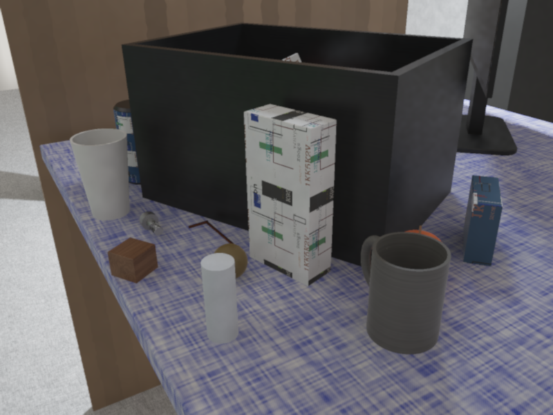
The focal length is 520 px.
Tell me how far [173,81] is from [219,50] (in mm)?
200

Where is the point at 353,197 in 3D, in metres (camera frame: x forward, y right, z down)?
(0.572, 0.084, -0.011)

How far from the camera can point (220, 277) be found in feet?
1.494

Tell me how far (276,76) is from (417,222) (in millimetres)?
262

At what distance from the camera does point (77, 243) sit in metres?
1.144

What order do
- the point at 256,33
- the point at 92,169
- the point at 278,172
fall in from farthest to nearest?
1. the point at 256,33
2. the point at 92,169
3. the point at 278,172

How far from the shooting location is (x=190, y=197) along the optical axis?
0.720 m

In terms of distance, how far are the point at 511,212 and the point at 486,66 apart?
0.220 m

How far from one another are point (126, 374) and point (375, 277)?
3.498 feet

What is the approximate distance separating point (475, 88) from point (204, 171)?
0.558 m

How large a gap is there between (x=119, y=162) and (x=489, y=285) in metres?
0.473

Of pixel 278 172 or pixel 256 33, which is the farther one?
pixel 256 33

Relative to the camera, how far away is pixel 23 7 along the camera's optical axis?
3.045 feet

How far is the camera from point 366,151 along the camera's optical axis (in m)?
0.543

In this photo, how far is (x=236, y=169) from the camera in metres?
0.653

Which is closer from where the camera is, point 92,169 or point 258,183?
point 258,183

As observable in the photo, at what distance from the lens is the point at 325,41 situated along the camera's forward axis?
0.792 metres

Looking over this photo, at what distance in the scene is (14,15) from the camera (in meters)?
0.925

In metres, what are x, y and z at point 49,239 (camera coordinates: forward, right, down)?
(2.143, -0.929, 0.132)

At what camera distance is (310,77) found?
1.790ft

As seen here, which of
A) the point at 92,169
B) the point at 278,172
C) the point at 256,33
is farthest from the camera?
the point at 256,33

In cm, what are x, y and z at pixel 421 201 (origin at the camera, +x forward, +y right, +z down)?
(66.0, 18.3, -0.7)
